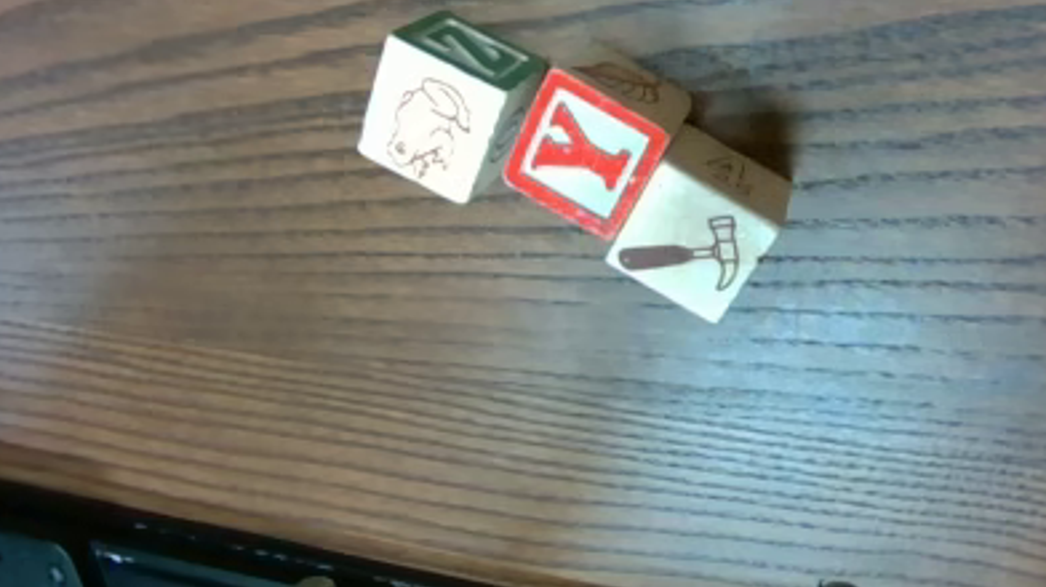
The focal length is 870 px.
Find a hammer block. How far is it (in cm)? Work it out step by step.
Pixel: (705, 220)
Edge pixels: (661, 295), (743, 154)
Apparent size = √((743 - 661)² + (295 - 154)²) = 163 px
Real size ≈ 3.8 cm
Depth = focal length × real size / apparent size = 870 × 3.8 / 163 = 20.3 cm
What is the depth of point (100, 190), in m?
0.276
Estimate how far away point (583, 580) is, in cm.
29.4
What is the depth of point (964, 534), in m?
0.243
